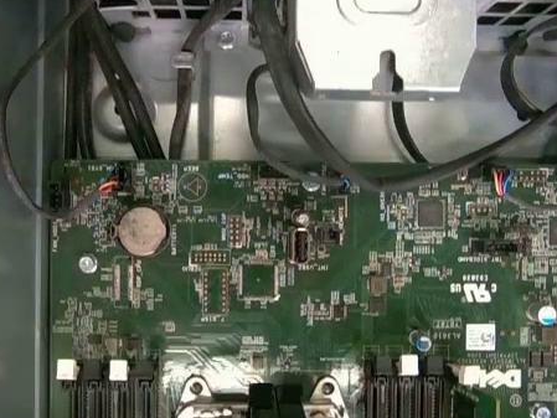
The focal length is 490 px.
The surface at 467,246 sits 22 cm from the camera.
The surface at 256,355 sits 21 cm from the camera.
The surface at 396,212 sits 22 cm from the camera.
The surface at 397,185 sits 20 cm from the camera.
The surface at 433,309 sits 22 cm from the camera.
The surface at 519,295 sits 22 cm from the camera.
